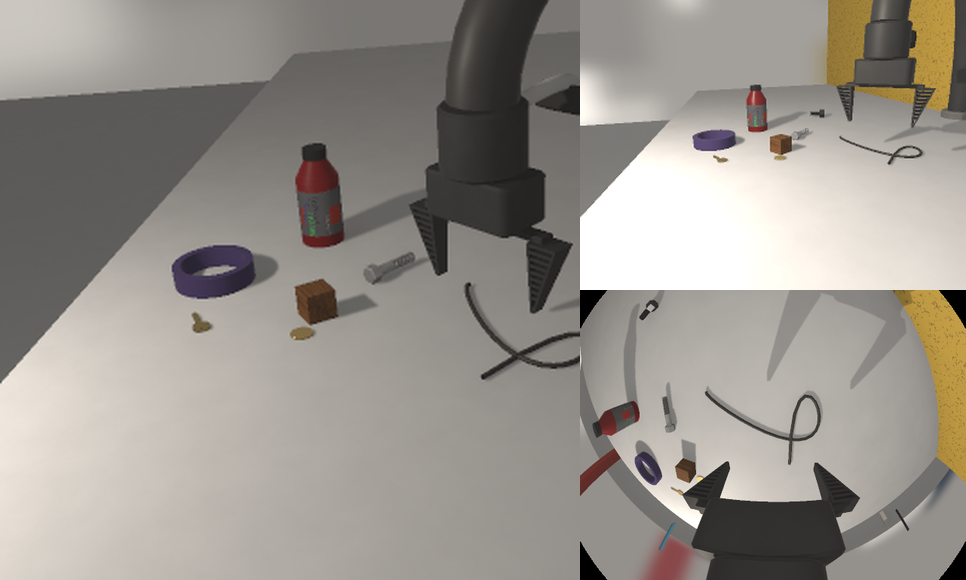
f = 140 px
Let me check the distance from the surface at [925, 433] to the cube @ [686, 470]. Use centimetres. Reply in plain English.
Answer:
The estimated distance from the cube @ [686, 470] to the surface at [925, 433] is 58.7 cm.
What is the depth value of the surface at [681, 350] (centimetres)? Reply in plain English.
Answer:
From the viewpoint of this photo, the surface at [681, 350] is 16.2 cm away.
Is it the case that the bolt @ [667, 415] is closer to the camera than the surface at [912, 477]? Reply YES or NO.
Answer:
YES
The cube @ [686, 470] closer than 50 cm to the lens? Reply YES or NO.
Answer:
YES
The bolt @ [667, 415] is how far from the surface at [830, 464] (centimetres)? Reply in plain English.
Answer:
The distance of the surface at [830, 464] from the bolt @ [667, 415] is about 31.4 cm.
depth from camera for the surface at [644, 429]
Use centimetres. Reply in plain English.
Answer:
Along the camera's viewing axis, the surface at [644, 429] is 22.1 cm out.
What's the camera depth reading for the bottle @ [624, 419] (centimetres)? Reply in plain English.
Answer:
The camera is separated from the bottle @ [624, 419] by 16.2 cm.
